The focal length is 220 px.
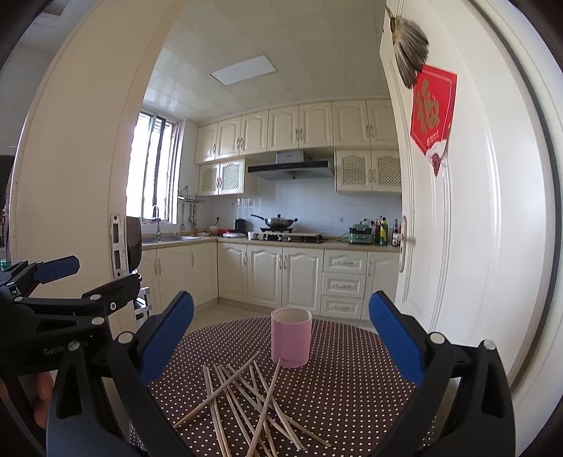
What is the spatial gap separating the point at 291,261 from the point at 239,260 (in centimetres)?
57.9

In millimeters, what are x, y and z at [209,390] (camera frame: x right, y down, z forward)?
(-116, 266, 277)

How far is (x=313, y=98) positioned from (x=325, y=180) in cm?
92.6

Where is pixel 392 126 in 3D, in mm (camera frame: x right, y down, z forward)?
(1099, -1007, 1745)

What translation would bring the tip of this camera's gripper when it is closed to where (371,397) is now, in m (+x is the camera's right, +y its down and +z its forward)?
(0.151, 0.243, 0.131)

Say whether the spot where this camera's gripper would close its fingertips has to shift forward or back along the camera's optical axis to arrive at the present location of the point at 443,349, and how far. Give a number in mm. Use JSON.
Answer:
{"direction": "back", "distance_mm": 71}

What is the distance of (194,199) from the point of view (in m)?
2.691

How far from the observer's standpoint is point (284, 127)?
7.096 ft

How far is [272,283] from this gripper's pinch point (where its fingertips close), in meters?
2.033

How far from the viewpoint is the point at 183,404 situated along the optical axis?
235mm

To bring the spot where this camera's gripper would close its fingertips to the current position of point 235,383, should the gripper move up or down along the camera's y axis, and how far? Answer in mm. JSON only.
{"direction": "down", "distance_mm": 225}

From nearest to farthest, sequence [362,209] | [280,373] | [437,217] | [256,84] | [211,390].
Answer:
[211,390] → [280,373] → [437,217] → [256,84] → [362,209]

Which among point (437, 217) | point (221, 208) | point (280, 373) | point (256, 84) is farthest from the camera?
point (221, 208)

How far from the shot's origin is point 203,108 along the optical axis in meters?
2.185

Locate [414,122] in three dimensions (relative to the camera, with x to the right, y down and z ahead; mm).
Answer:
(503, -403, 626)

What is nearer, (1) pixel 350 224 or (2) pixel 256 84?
(2) pixel 256 84

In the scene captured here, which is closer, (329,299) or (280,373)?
(280,373)

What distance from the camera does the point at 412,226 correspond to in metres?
0.754

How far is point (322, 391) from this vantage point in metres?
0.290

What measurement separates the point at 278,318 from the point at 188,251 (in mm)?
1744

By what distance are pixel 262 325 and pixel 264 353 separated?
0.143 metres

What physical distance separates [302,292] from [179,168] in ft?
6.673

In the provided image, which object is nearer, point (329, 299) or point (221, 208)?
point (329, 299)

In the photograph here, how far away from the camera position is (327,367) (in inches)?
14.22

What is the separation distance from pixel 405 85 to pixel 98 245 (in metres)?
1.086

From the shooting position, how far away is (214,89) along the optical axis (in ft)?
5.887

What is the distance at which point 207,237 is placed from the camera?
2432mm
